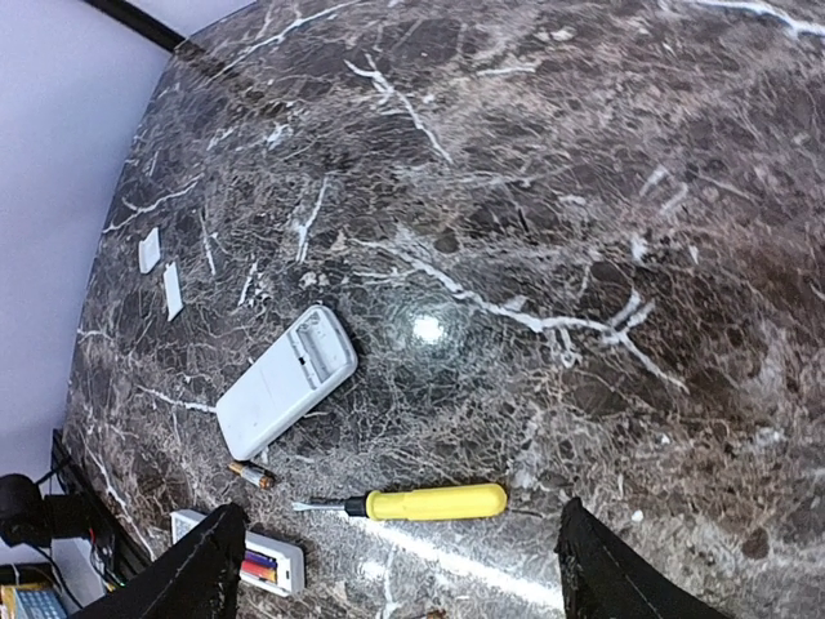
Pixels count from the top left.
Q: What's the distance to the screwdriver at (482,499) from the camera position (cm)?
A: ~21.2 centimetres
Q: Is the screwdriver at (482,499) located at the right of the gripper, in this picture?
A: Yes
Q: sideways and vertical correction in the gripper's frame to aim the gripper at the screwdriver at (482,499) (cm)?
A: Right by 4.2 centimetres; down by 9.2 centimetres
